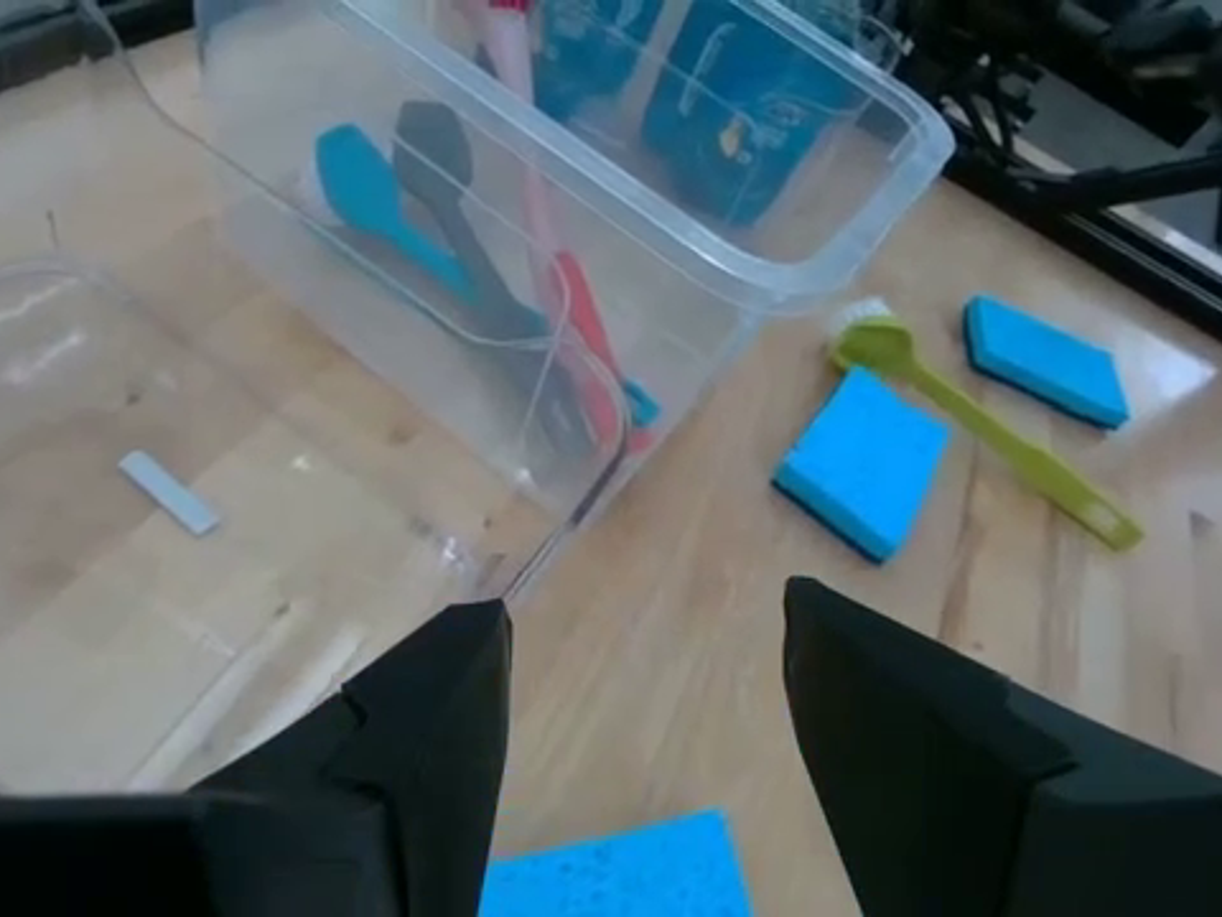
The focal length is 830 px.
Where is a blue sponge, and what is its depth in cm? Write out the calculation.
Pixel: (1027, 355)
Edges: (967, 325), (1123, 399)
Size in pixels = √((1123 - 967)² + (399 - 325)²) = 173 px
Real size ≈ 10.7 cm
Distance = focal length × real size / size in pixels = 830 × 10.7 / 173 = 51.3 cm
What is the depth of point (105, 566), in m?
0.257
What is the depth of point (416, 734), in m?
0.067
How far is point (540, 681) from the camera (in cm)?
28.3
